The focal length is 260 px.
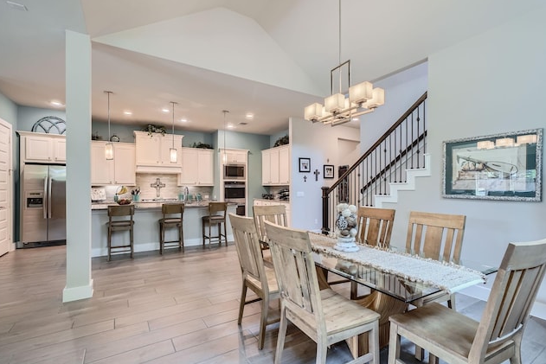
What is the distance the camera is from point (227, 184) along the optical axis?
719 centimetres

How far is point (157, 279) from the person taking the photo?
11.4 ft

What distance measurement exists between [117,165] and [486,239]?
23.4 ft

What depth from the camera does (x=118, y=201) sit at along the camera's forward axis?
4811 mm

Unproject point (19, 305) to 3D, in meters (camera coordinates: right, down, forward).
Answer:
(-2.67, 1.30, 2.72)

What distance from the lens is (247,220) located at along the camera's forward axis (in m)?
1.95

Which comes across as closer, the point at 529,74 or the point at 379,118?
the point at 529,74

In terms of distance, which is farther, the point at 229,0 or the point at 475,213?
the point at 229,0

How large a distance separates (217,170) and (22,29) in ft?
15.8

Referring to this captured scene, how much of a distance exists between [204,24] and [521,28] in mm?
3602

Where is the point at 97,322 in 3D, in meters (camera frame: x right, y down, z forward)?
(-1.63, 1.31, 2.39)

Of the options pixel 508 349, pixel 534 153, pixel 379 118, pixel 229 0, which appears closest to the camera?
pixel 508 349

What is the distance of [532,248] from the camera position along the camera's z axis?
1.11m

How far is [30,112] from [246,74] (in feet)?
16.0

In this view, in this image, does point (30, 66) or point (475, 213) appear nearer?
point (475, 213)

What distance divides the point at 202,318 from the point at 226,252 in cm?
242

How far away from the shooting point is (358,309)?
1683mm

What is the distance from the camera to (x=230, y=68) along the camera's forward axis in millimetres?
3744

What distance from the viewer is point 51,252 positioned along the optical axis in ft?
16.0

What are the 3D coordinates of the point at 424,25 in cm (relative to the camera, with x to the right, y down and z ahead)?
(179, -186, 307)

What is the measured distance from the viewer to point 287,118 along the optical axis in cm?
616

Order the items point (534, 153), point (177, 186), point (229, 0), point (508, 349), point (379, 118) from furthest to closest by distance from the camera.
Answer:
point (177, 186)
point (379, 118)
point (229, 0)
point (534, 153)
point (508, 349)

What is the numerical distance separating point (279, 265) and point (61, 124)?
6447 millimetres
